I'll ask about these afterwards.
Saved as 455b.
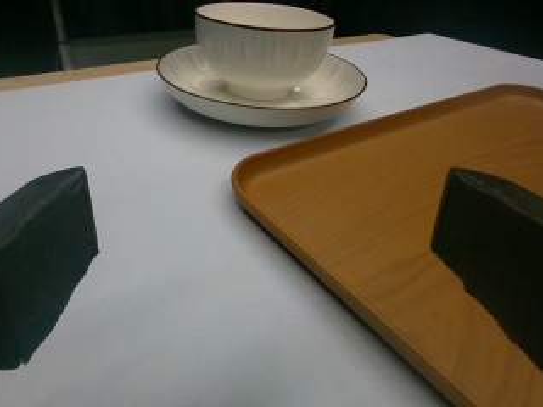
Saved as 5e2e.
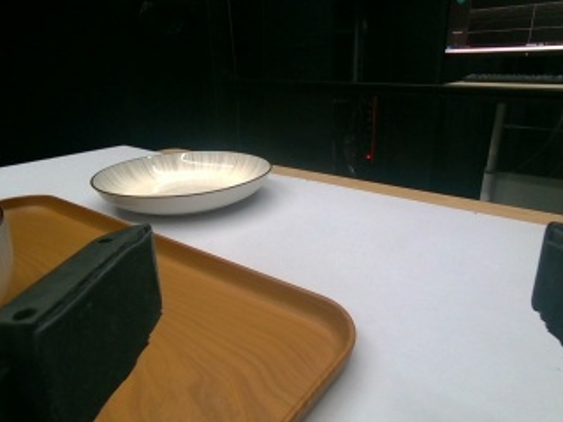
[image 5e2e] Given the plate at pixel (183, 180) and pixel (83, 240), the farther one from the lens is the plate at pixel (183, 180).
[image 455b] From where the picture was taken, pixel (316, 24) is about 32.6 centimetres away.
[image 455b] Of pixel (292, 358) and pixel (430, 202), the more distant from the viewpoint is pixel (430, 202).
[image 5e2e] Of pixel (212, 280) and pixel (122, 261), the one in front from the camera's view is pixel (122, 261).
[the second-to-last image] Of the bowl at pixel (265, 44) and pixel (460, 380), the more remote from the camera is the bowl at pixel (265, 44).
